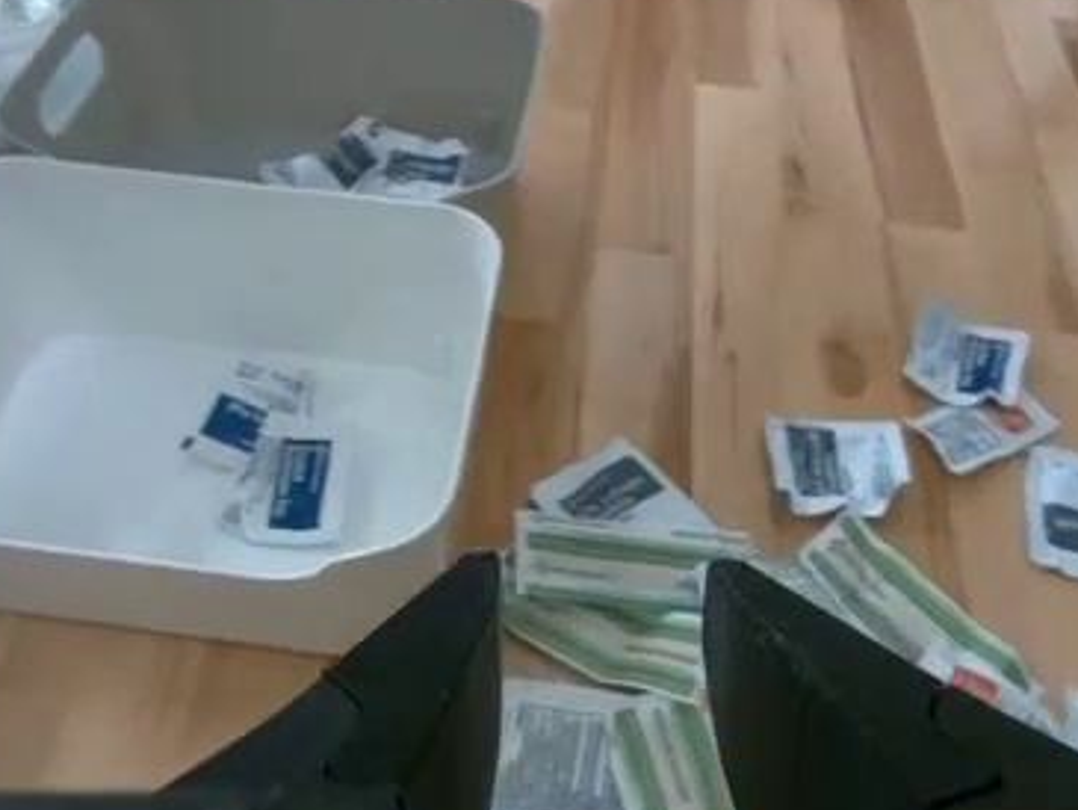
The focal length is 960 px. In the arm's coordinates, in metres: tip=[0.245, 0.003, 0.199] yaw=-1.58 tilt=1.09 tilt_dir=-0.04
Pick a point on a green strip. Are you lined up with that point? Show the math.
Green strip: pixel (636, 752)
Where the gripper would land if lowered straight down: below the image
Offset right in the image ~ 0.029 m
Offset up in the image ~ 0.067 m
Image right, in the arm's axes = (cos(yaw), sin(yaw)) = (cos(-1.58), sin(-1.58)) = (-0.009, -1.000)
Image up, in the arm's axes = (-sin(yaw), cos(yaw)) = (1.000, -0.009)
Move = offset right * image right + offset up * image up = 0.029 * (-0.009, -1.000) + 0.067 * (1.000, -0.009) = (0.067, -0.030) m
Goal = tip + move = (0.245, 0.003) + (0.067, -0.030) = (0.312, -0.027) m
Length of the move = sqrt(0.067**2 + (-0.030)**2) = 0.073 m
Lined up (within 0.02 m)? 0.073 >= 0.02, so no
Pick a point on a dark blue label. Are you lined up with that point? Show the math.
Dark blue label: pixel (296, 515)
Where the gripper would land if lowered straight down: below the image
Offset right in the image ~ -0.084 m
Offset up in the image ~ 0.148 m
Image right, in the arm's axes = (cos(yaw), sin(yaw)) = (cos(-1.58), sin(-1.58)) = (-0.009, -1.000)
Image up, in the arm's axes = (-sin(yaw), cos(yaw)) = (1.000, -0.009)
Move = offset right * image right + offset up * image up = -0.084 * (-0.009, -1.000) + 0.148 * (1.000, -0.009) = (0.149, 0.083) m
Goal = tip + move = (0.245, 0.003) + (0.149, 0.083) = (0.394, 0.086) m
Length of the move = sqrt(0.149**2 + 0.083**2) = 0.171 m
Lined up (within 0.02 m)? 0.171 >= 0.02, so no
